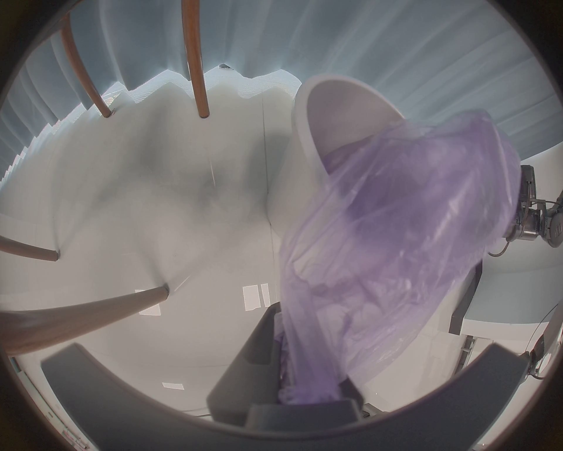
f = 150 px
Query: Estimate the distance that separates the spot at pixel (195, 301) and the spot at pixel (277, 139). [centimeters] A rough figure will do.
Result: 41
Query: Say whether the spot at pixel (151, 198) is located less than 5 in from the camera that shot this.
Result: no
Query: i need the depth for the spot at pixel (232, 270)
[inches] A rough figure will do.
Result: 11
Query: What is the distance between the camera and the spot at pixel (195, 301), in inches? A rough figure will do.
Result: 9
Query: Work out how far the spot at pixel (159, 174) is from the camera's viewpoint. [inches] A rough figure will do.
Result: 11
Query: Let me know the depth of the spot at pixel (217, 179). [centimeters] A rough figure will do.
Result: 30
